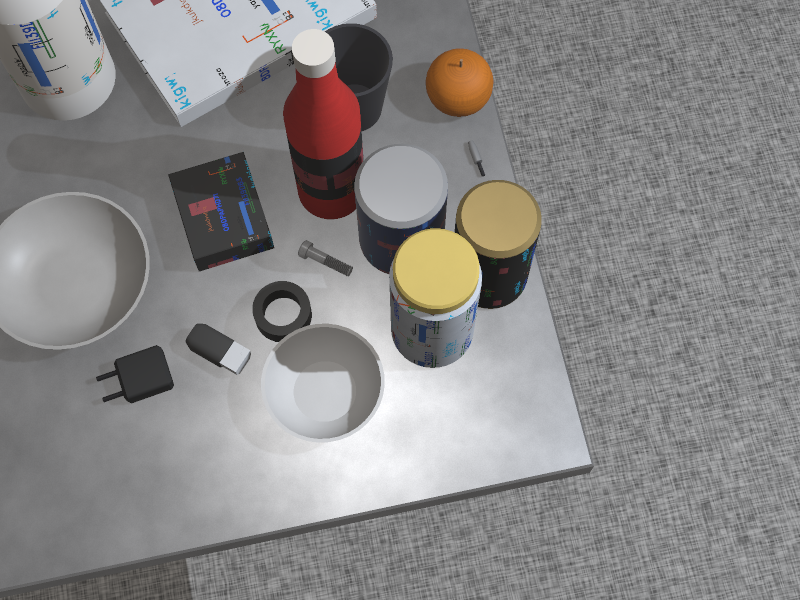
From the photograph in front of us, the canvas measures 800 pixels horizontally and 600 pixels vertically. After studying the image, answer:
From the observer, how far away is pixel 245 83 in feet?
3.617

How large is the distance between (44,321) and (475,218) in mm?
380

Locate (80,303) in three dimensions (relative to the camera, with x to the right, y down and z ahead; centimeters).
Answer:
(-27.2, 0.3, 103.8)

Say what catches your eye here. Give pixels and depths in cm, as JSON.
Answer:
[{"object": "plug", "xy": [218, 348], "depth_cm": 100.7}, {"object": "can", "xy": [500, 237], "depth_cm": 92.9}]

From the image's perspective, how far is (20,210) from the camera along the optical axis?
1.037 metres

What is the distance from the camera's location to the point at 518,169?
176.8 cm

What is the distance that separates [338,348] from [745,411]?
2.689 ft

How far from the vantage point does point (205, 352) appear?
3.306 ft

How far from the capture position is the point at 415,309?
903 mm

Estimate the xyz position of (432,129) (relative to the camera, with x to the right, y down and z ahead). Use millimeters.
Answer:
(29, -154, 1099)

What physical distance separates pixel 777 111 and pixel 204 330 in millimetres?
1109

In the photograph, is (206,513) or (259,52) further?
(259,52)

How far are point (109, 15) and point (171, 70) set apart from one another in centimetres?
10.0

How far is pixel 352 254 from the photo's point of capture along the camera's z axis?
1057 millimetres

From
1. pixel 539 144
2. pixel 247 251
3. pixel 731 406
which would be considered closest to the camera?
pixel 247 251

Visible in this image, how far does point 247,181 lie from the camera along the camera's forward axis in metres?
1.050

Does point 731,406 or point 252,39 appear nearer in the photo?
point 252,39

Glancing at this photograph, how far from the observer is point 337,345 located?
1013 millimetres
